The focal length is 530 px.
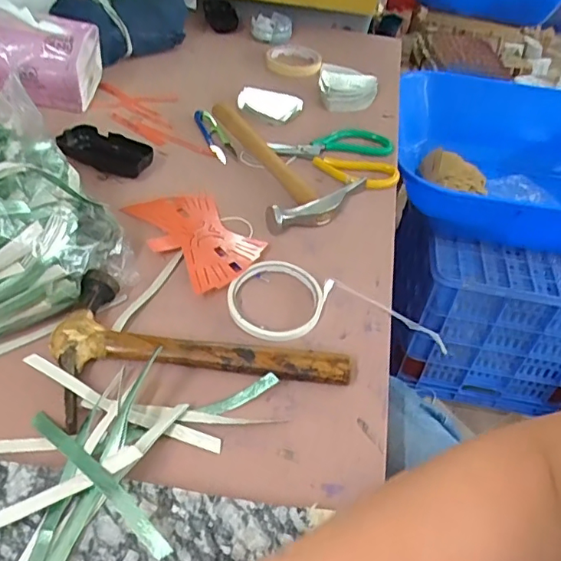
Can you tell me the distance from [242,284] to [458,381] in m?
0.884

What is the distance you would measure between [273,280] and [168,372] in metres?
0.142

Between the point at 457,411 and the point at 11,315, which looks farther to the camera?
the point at 457,411

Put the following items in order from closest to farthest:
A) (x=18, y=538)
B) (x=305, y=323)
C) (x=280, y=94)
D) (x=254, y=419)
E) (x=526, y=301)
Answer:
(x=18, y=538)
(x=254, y=419)
(x=305, y=323)
(x=280, y=94)
(x=526, y=301)

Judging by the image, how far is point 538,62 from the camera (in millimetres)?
2516

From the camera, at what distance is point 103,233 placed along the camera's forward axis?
0.492m

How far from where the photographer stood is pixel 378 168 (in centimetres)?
66.9

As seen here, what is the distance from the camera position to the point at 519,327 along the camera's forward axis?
108.6cm

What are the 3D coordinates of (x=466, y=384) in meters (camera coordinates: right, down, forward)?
(0.433, 0.242, 1.236)

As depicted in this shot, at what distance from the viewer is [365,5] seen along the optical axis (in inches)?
34.61

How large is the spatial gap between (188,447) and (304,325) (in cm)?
14.7

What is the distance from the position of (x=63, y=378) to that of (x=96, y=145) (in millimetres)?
340

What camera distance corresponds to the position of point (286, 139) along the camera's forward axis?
73.3cm

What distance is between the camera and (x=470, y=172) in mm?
1116

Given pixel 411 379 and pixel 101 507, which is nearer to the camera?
pixel 101 507

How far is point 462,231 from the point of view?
3.526 feet

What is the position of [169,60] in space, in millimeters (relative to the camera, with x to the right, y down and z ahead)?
(-170, -337, 815)

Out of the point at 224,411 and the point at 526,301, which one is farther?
the point at 526,301

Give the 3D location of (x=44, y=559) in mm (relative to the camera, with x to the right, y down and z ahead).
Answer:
(-136, 160, 306)

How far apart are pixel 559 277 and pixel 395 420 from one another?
0.745 m

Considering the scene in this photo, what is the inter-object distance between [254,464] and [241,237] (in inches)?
9.23

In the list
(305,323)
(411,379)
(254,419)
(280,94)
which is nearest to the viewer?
(254,419)

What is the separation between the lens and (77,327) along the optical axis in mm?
423
